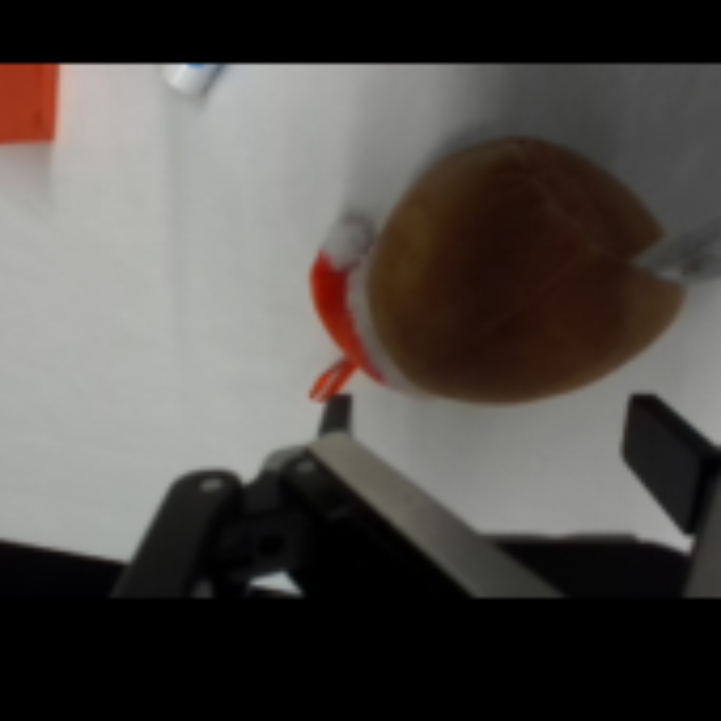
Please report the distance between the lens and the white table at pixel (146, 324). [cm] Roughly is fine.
approx. 27 centimeters
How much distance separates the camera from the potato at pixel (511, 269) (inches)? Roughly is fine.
approx. 6 inches
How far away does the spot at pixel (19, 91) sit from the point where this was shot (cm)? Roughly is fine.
approx. 21 centimeters
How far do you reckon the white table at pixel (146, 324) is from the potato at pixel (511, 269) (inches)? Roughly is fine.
approx. 8 inches
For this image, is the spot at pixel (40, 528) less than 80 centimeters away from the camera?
yep
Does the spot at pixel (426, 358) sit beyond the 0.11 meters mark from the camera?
yep
